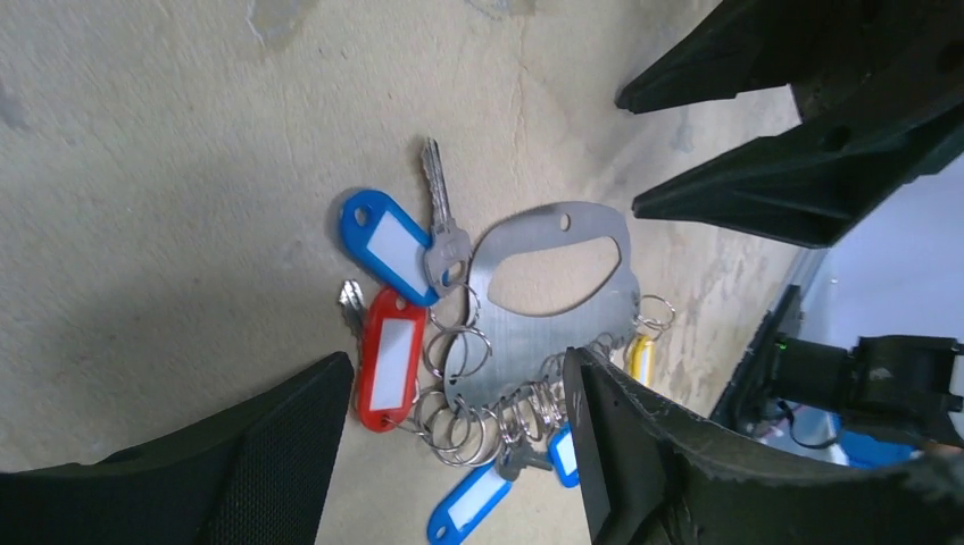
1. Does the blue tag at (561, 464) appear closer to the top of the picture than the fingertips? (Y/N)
N
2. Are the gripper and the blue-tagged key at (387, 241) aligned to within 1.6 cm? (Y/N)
N
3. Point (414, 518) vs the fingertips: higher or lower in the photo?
lower
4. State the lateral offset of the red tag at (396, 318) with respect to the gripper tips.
left by 2.3 cm
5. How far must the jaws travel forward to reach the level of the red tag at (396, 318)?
1.6 cm
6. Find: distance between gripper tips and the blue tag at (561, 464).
13.0 cm
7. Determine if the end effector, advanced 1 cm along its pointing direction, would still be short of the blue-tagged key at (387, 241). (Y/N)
Y
